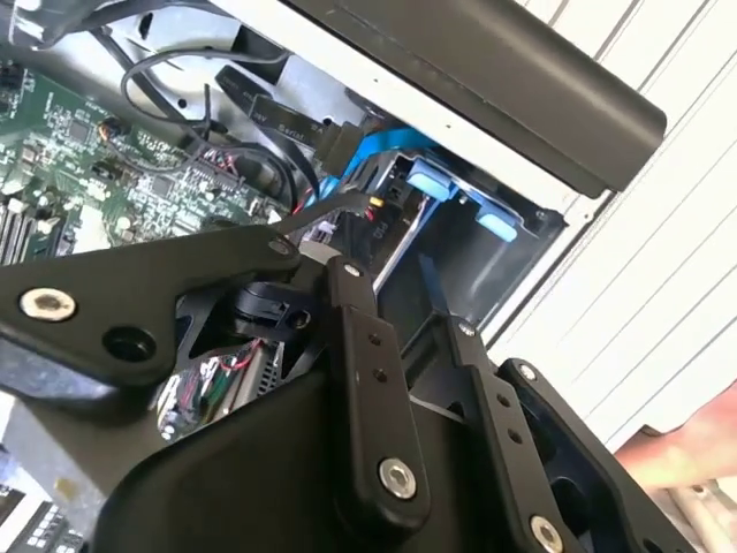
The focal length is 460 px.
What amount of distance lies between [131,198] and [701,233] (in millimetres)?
420

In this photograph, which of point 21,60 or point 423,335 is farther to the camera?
point 21,60

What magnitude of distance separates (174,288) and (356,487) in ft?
0.15

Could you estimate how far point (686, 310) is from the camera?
375 mm

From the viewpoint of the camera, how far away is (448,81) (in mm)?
146

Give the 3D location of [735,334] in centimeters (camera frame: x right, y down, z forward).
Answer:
(31.7, 5.2, 38.8)

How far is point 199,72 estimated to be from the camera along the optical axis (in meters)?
0.21

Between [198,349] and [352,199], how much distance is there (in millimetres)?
92

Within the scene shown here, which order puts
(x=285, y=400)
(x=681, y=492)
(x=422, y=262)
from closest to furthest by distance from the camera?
(x=285, y=400)
(x=422, y=262)
(x=681, y=492)

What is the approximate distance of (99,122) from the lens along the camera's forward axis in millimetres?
294

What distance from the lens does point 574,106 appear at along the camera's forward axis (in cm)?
14.9

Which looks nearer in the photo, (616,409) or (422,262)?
(422,262)

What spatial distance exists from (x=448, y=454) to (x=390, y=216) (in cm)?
11.6

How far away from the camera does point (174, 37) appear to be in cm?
20.3

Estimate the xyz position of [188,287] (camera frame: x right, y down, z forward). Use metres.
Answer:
(-0.033, 0.002, 0.085)

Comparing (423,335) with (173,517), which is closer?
(173,517)

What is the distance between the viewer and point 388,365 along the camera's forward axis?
8.7cm

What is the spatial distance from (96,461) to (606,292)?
0.38 m

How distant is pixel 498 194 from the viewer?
0.580 ft

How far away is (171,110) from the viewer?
0.29 m

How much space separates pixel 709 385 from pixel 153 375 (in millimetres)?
498

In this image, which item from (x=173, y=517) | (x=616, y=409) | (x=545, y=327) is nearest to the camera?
(x=173, y=517)

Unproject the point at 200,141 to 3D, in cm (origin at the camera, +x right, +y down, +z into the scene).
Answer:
(-10.8, -8.7, 29.6)
